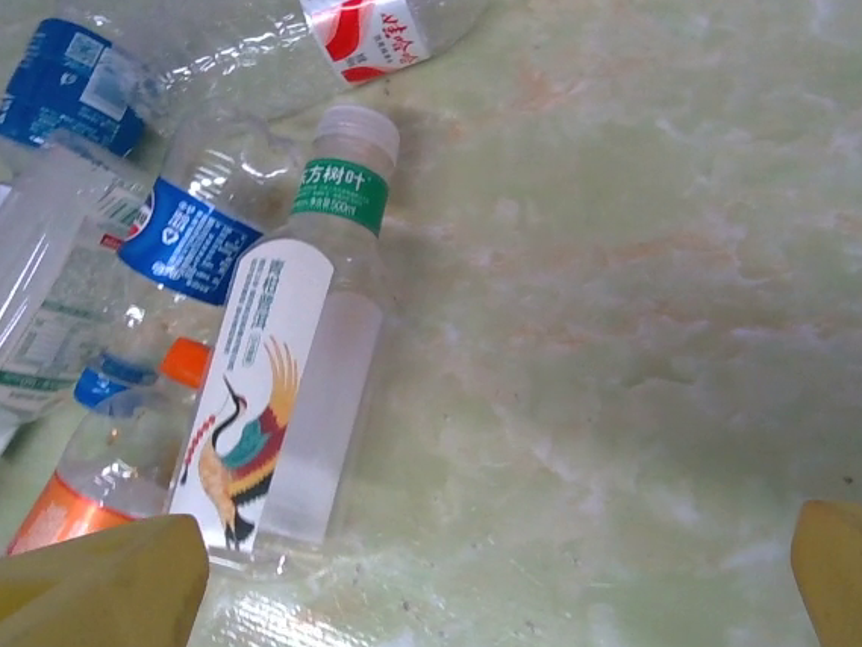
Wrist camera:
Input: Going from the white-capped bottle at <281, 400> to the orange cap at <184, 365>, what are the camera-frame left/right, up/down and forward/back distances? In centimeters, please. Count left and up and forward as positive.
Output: (+5.6, +0.9, +3.7)
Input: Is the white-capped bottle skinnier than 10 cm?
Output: Yes
